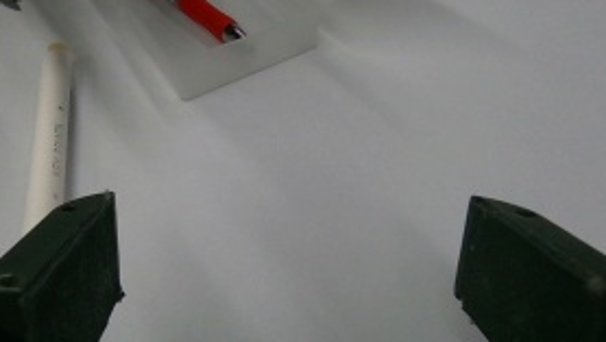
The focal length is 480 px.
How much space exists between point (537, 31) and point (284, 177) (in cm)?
13.4

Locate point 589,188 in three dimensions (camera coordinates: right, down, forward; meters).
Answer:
(0.092, 0.006, 0.167)

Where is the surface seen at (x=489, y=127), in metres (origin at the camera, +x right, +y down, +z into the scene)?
(0.068, -0.016, 0.185)

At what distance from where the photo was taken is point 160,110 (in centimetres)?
19.4

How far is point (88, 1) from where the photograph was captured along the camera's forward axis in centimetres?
25.1

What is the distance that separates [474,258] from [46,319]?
0.257ft

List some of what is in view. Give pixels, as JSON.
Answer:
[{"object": "case", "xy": [260, 22]}]

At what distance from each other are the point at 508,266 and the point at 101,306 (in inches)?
2.90

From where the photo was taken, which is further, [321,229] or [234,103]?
[234,103]

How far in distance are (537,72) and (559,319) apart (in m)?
0.152

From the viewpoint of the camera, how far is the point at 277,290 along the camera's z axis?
14.3 cm

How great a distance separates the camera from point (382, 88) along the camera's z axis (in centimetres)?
20.0

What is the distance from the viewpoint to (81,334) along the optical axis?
7.4 centimetres

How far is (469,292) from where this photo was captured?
0.099 meters

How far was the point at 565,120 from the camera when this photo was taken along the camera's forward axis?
18.6cm

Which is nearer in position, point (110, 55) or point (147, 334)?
point (147, 334)

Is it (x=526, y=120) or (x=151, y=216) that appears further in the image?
(x=526, y=120)

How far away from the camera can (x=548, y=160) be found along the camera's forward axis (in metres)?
0.174
